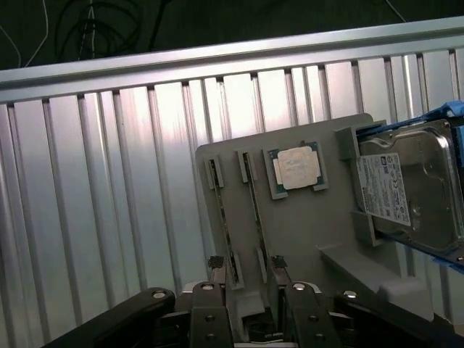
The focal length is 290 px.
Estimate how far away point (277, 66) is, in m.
0.329
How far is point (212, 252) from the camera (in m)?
0.328
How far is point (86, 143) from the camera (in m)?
0.324
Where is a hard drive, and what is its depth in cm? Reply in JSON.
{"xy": [408, 188], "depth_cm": 22.5}
